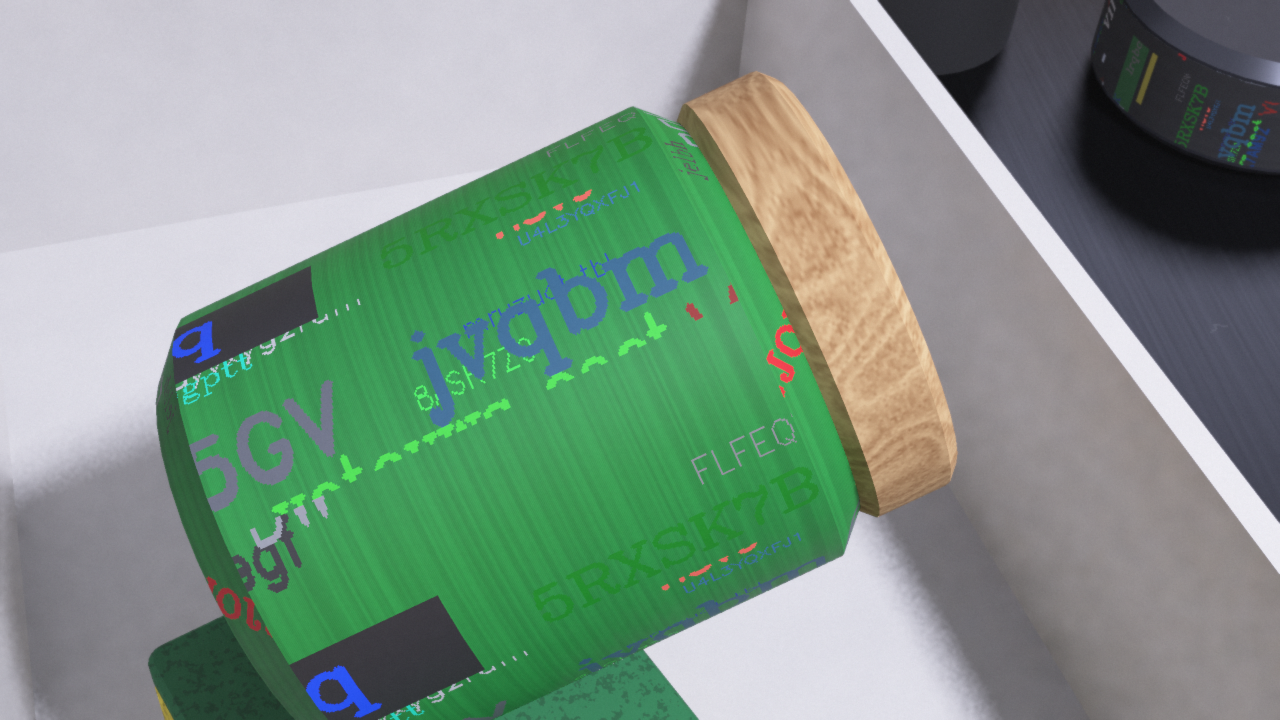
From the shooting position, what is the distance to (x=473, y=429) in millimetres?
198

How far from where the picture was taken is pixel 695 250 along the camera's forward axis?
19.9 cm

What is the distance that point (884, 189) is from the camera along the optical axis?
0.342 meters

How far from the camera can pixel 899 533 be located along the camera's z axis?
33.1 cm

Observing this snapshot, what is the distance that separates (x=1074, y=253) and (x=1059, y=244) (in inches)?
4.63

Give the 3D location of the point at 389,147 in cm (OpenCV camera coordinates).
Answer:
(-6.2, -5.2, 39.0)

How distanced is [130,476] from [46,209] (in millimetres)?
79

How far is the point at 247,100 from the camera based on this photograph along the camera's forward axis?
367mm

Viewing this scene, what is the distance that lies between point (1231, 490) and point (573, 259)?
0.117 metres

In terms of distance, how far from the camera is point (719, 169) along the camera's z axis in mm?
209

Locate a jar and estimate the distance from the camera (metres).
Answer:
(551, 414), 0.198 metres

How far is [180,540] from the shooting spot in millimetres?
320

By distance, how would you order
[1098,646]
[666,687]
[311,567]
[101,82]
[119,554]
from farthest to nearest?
[101,82], [119,554], [1098,646], [666,687], [311,567]

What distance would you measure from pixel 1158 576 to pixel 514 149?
0.202 m

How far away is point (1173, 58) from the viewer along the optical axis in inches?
16.31

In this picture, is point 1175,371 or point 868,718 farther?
point 1175,371

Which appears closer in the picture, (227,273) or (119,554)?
(119,554)

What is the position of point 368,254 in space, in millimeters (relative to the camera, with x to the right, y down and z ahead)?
(-37, -14, 215)
